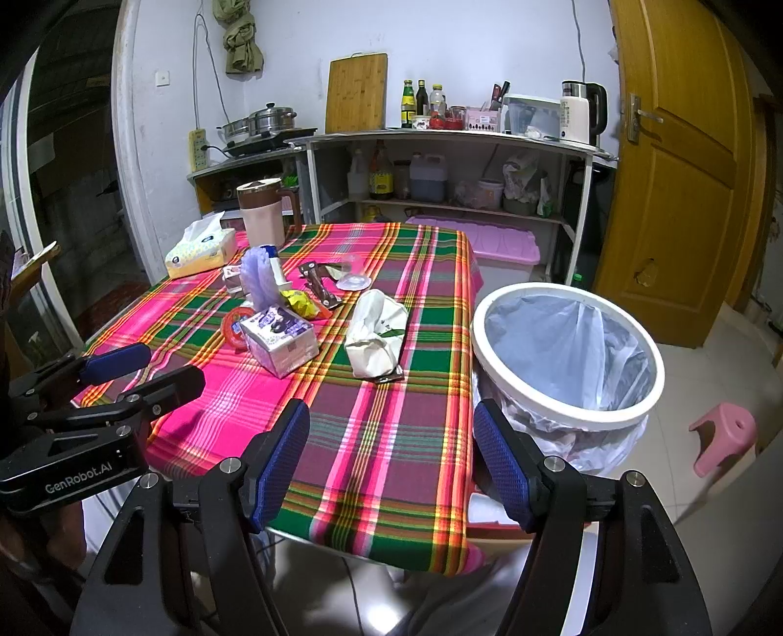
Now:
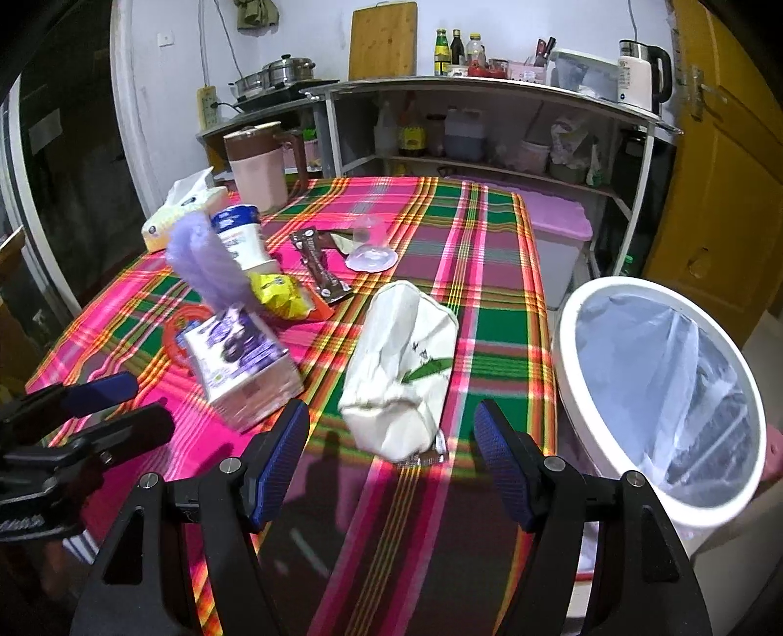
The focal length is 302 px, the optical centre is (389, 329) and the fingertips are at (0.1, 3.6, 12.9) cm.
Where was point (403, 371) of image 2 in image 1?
[376, 332]
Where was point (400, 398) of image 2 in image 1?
[375, 339]
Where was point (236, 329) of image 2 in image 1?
[277, 318]
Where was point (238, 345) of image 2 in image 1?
[281, 325]
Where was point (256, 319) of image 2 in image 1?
[290, 312]
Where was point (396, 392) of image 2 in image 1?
[374, 335]
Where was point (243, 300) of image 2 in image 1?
[278, 303]
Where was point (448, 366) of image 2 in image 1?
[402, 333]
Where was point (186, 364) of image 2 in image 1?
[237, 344]
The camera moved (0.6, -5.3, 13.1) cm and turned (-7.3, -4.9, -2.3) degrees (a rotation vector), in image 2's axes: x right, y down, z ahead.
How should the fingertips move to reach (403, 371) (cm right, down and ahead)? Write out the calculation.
Match in image 1: (376, 332)
Lens distortion: small
With the camera's turn undone = (376, 332) rotated by (7.3, 4.9, 2.3) degrees = (403, 293)
Parallax in y = 293 - 371 = -78 px
Pixels from centre = 293 - 329 = -36 px
Depth = (focal length * move down - pixels from centre * move ahead) / parallax = (302 * (-5.3) - (-36) * 13.1) / (-78) = (-1600.6 - (-471.6)) / (-78) = -1129 / (-78) = 14.5 cm
Right of the camera = (x - centre x) * depth / focal length = (403 - 389) * 14.5 / 302 = 0.7 cm
Down from the camera = (y - centre y) * depth / focal length = (371 - 329) * 14.5 / 302 = 2.0 cm
Offset = (right, down, depth) - fingertips = (0.7, 2.0, 14.5) - (0.1, 3.6, 12.9) = (0.6, -1.6, 1.6) cm
Between the fingers? no
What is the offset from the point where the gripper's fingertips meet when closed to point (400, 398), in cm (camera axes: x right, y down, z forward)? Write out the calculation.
Match in image 1: (375, 339)
Lens distortion: small
With the camera's turn undone = (375, 339) rotated by (7.3, 4.9, 2.3) degrees = (401, 300)
Parallax in y = 300 - 398 = -98 px
Pixels from centre = 300 - 329 = -29 px
Depth = (focal length * move down - pixels from centre * move ahead) / parallax = (302 * (-5.3) - (-29) * 13.1) / (-98) = (-1600.6 - (-379.9)) / (-98) = -1220.7 / (-98) = 12.5 cm
Right of the camera = (x - centre x) * depth / focal length = (400 - 389) * 12.5 / 302 = 0.5 cm
Down from the camera = (y - centre y) * depth / focal length = (398 - 329) * 12.5 / 302 = 2.9 cm
Offset = (right, down, depth) - fingertips = (0.5, 2.9, 12.5) - (0.1, 3.6, 12.9) = (0.4, -0.7, -0.4) cm
Between the fingers? yes
